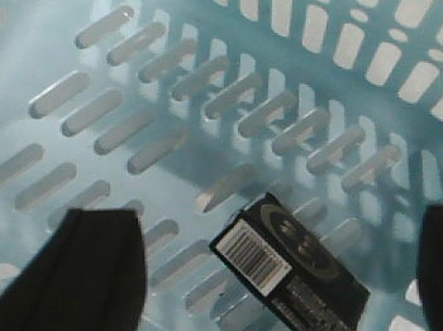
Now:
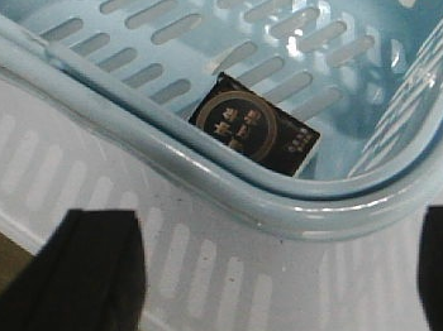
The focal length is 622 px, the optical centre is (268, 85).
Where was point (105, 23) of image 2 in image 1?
[70, 149]
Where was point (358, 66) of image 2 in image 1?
[382, 190]
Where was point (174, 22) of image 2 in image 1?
[152, 141]
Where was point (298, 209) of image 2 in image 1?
out of view
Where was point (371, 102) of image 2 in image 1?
[399, 240]
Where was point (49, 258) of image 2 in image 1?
on the gripper
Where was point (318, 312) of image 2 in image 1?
out of view
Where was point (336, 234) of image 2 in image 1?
out of view
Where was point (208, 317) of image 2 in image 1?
out of view
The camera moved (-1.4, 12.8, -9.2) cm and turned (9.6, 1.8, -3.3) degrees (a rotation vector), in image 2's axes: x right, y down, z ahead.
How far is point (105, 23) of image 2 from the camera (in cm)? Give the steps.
Match in image 1: (70, 149)
Lens distortion: small
With the camera's turn undone = (70, 149) rotated by (-9.6, -1.8, 3.3) degrees = (35, 246)
Disparity in y = 246 - 23 = 223 px
Pixels from centre = 246 - 85 = 161 px
Depth = (focal length * move down - pixels from centre * move ahead) / disparity = (622 * 12.8 - 161 * (-9.2)) / 223 = (7961.6 - (-1481.2)) / 223 = 9442.8 / 223 = 42.3 cm
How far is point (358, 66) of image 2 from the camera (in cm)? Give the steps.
Match in image 1: (382, 190)
Lens distortion: small
With the camera's turn undone = (382, 190) rotated by (-9.6, -1.8, 3.3) degrees = (357, 307)
Disparity in y = 307 - 66 = 241 px
Pixels from centre = 307 - 85 = 222 px
Depth = (focal length * move down - pixels from centre * move ahead) / disparity = (622 * 12.8 - 222 * (-9.2)) / 241 = (7961.6 - (-2042.4)) / 241 = 10004 / 241 = 41.5 cm
